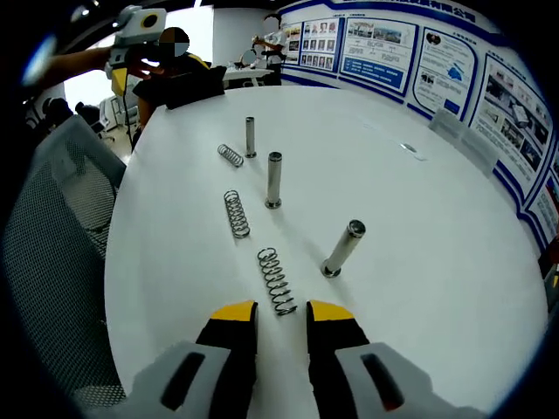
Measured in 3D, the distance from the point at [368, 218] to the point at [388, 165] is 0.157 meters.
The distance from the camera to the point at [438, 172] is 0.304 meters.
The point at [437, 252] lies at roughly 0.160 meters from the camera.
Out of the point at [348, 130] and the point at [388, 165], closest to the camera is the point at [388, 165].
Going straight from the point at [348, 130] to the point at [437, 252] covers 0.314 meters.
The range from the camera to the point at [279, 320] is 0.116 meters.
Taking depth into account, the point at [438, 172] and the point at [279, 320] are 0.443 meters apart.
